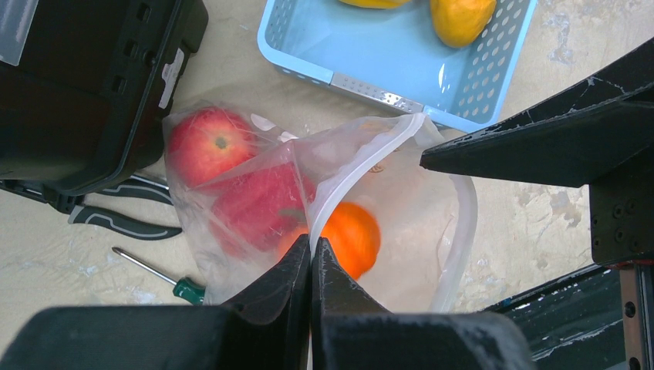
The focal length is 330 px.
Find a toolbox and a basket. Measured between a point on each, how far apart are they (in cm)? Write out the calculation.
Toolbox: pixel (78, 84), depth ~ 18.0 cm
Basket: pixel (385, 58), depth ~ 34.9 cm
Gap in the image plane ~ 21.1 cm
Depth gap = 34.9 - 18.0 = 16.9 cm
Straight-line distance = sqrt(gap in the image plane**2 + depth gap**2) = sqrt(21.1**2 + 16.9**2) = 27.0 cm
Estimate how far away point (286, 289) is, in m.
0.09
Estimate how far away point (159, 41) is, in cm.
22.2
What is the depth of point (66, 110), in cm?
17.5
